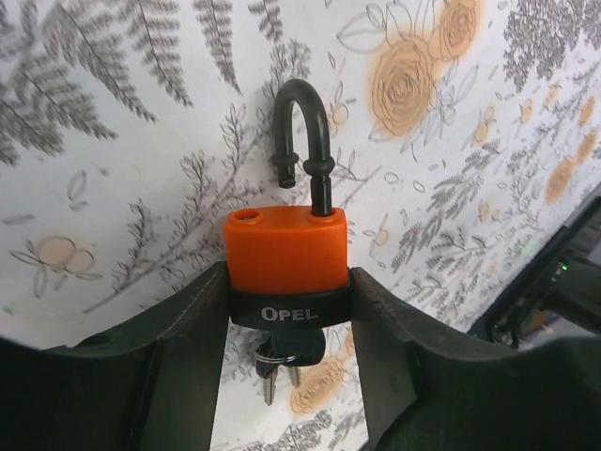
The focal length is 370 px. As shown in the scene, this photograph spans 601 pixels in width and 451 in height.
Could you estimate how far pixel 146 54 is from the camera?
107mm

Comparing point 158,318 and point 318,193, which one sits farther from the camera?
point 318,193

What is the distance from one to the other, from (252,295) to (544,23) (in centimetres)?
22.7

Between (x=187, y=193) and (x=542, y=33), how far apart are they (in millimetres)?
224

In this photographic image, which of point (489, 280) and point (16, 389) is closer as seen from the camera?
point (16, 389)

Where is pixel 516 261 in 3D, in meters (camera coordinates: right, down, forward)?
(0.195, 0.029, 0.319)

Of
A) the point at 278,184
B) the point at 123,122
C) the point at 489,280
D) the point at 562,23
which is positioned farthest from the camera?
the point at 489,280

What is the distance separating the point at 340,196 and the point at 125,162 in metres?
0.094

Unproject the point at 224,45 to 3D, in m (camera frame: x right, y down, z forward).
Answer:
(-0.022, -0.059, 0.118)

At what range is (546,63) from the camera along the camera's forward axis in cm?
22.7

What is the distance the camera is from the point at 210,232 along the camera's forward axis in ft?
0.464

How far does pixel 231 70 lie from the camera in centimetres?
12.2

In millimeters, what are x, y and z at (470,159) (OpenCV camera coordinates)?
(107, -42, 220)

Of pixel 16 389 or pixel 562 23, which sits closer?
pixel 16 389

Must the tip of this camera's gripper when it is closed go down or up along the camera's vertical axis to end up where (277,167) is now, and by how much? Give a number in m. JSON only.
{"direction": "up", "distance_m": 0.041}

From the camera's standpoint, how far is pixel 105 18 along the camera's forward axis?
9.8 centimetres

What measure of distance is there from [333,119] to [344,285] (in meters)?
0.069

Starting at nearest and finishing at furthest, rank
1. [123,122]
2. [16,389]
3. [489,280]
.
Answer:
1. [16,389]
2. [123,122]
3. [489,280]

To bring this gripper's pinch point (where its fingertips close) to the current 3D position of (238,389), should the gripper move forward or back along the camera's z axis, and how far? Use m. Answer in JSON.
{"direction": "forward", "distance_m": 0.034}

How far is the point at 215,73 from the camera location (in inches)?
4.71

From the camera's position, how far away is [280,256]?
121 mm

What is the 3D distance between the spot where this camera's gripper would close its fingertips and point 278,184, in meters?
0.036

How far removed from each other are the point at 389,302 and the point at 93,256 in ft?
0.311

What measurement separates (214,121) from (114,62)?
34 mm

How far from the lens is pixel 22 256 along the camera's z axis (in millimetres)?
109

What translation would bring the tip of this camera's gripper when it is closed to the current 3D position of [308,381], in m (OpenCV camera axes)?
(0.010, 0.070, 0.064)

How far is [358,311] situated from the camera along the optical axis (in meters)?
0.128
